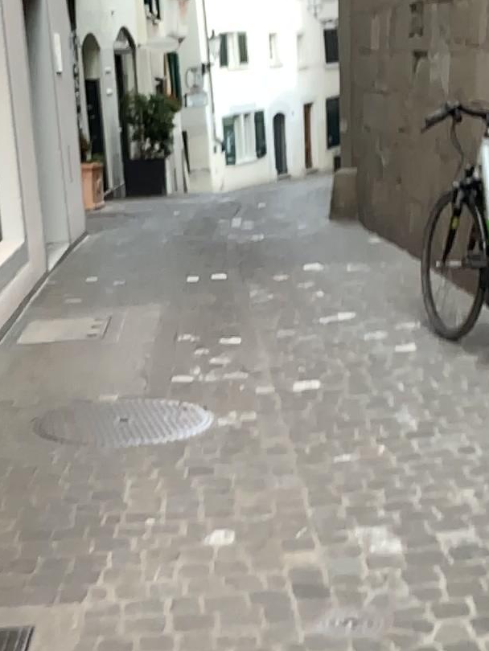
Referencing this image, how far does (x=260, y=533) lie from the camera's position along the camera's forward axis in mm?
3925

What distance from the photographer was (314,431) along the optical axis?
16.1 feet

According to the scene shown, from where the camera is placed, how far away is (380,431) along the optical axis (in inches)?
190

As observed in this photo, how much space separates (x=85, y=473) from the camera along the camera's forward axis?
4.56 metres
